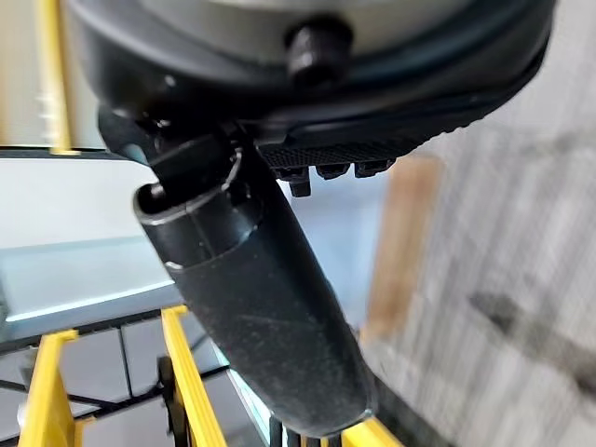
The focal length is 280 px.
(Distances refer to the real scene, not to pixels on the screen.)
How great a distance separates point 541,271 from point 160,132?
663 mm

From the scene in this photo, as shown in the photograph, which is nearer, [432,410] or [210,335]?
[210,335]

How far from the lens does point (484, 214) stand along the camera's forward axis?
0.584m

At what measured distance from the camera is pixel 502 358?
0.587 m

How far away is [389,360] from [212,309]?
95.9cm

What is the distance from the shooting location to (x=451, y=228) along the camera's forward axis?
2.145 ft

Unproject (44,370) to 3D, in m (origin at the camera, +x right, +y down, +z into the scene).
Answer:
(-0.759, 0.421, 0.842)

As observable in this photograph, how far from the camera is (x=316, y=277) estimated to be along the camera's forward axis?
2.58 inches

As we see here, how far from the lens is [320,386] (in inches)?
2.72

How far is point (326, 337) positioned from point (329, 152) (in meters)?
0.046

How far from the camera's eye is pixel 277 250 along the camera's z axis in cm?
5.8

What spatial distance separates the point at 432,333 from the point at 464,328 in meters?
0.097

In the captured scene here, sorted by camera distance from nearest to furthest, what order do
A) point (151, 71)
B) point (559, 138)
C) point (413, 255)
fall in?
point (151, 71) < point (559, 138) < point (413, 255)

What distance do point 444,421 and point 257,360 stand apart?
0.903 metres

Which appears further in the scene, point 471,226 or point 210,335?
point 471,226

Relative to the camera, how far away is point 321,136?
0.063m

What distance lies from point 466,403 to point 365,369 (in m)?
0.799

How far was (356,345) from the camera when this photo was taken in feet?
0.250

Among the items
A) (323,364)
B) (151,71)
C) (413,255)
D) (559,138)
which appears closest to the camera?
(151,71)

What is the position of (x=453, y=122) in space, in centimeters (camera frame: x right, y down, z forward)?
(3.5, -2.4, 6.2)

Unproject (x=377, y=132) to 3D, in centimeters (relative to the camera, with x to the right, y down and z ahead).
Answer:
(1.8, -2.2, 6.2)

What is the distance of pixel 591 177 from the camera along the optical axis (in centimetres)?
43.1

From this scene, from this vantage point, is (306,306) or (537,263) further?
(537,263)
